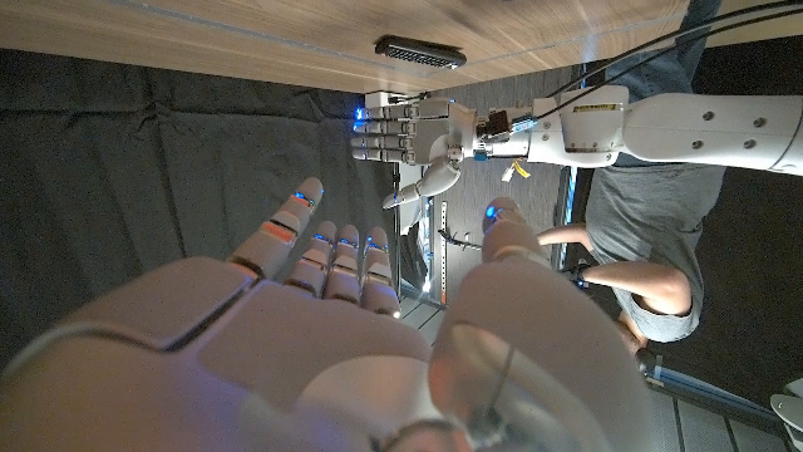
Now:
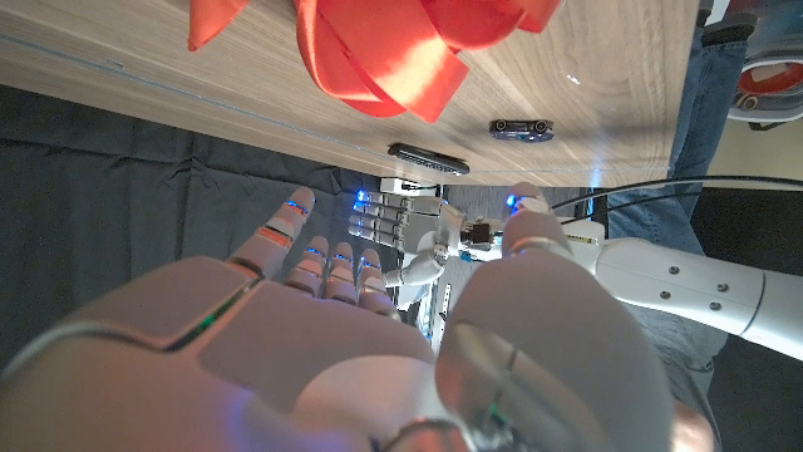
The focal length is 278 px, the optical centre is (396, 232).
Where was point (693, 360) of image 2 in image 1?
[685, 224]
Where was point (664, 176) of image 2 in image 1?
[677, 26]
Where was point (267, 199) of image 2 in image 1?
[249, 138]
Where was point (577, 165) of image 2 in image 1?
[585, 29]
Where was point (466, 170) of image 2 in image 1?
[462, 60]
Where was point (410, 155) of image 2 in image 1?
[401, 48]
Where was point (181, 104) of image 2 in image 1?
[125, 24]
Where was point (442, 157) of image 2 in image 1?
[436, 47]
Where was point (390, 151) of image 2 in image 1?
[378, 49]
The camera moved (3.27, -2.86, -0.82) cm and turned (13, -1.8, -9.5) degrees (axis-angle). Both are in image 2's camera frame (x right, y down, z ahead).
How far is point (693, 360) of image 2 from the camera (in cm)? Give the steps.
Same point in image 1: (685, 224)
Lens distortion: small, but non-square pixels can throw off triangulation
Estimated depth ≈ 81.1 cm
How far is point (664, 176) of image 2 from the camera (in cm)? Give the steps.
Same point in image 1: (677, 26)
Lens distortion: small, but non-square pixels can throw off triangulation
Estimated depth ≈ 51.2 cm
